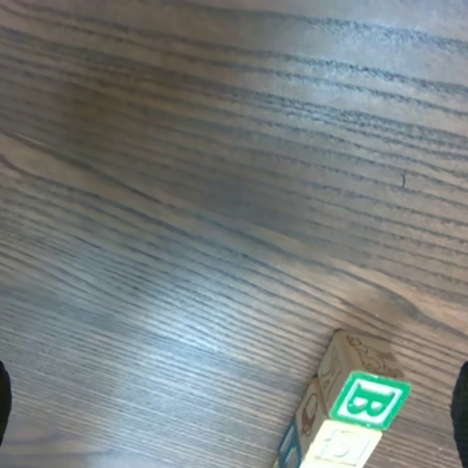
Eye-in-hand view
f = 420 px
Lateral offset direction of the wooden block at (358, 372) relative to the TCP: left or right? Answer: right
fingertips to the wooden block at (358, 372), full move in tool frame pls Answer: right 2.3 in, then down 2.5 in, then forward 2.7 in
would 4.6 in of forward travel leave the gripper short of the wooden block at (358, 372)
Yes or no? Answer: no
